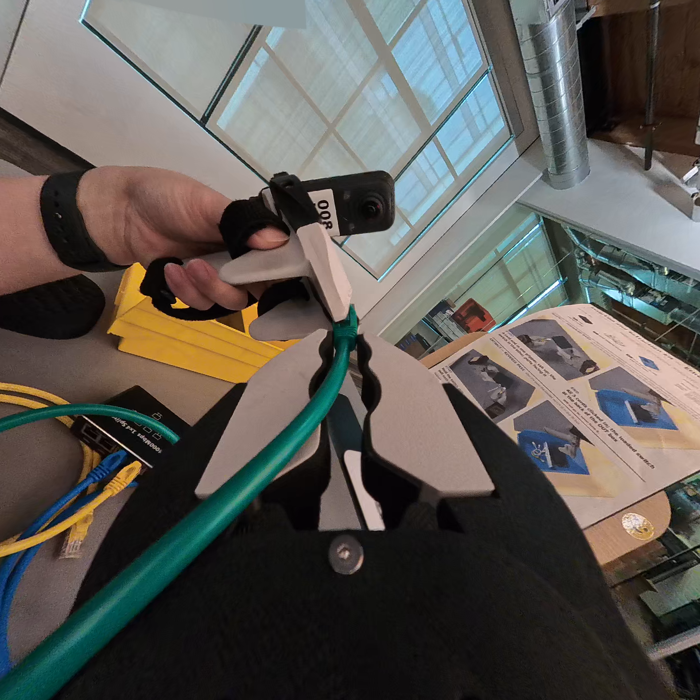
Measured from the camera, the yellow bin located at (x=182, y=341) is 15 inches away.
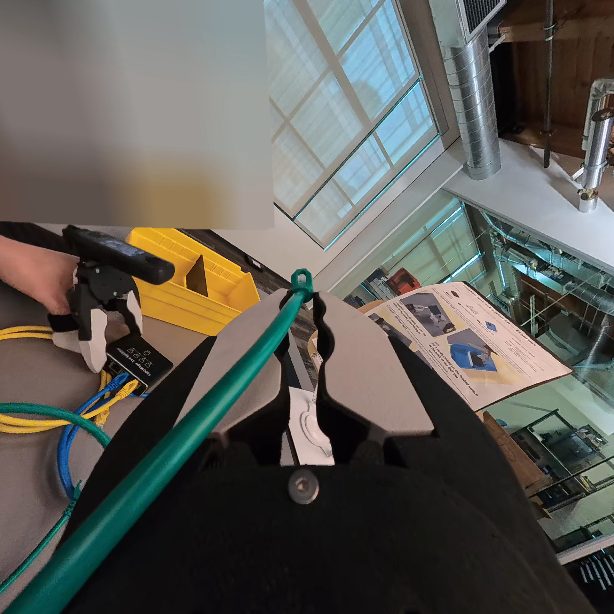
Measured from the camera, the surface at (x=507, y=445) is 82 inches away.
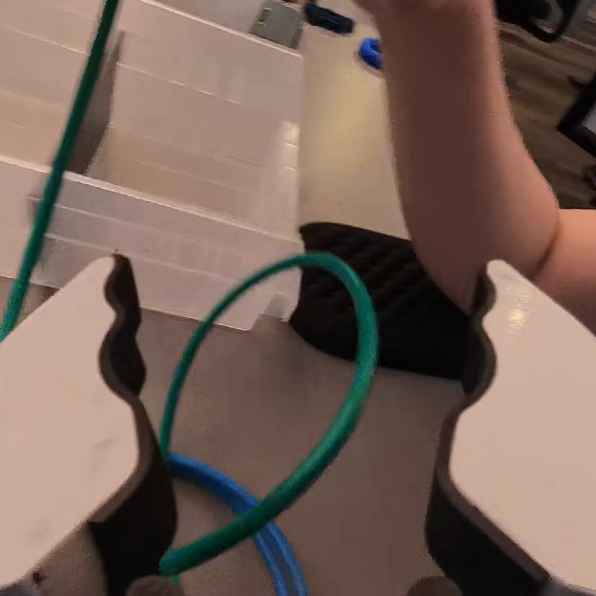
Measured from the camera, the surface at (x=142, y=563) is 3 inches away.
